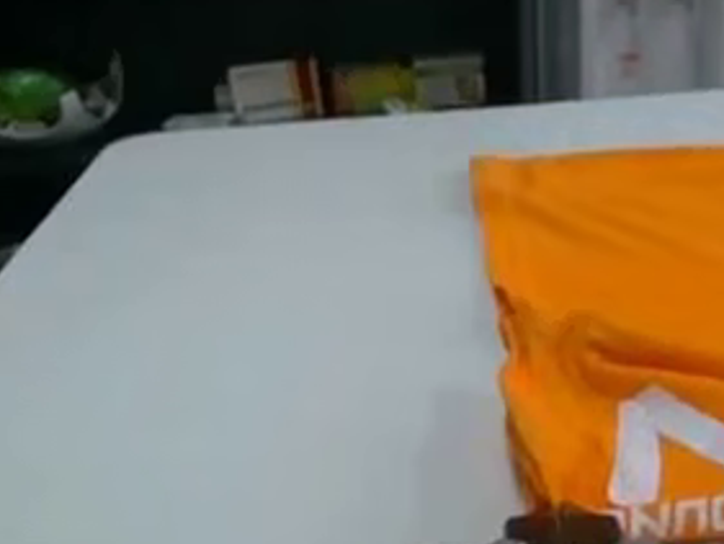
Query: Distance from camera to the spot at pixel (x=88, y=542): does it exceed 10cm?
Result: Yes.
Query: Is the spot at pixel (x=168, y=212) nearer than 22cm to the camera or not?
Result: No.
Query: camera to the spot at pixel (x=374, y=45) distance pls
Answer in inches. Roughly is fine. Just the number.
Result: 73
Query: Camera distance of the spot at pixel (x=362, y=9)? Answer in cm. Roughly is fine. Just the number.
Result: 183
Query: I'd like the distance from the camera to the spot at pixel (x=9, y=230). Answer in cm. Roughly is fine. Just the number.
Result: 206
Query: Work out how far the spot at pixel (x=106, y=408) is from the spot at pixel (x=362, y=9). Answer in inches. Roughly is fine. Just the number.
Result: 63
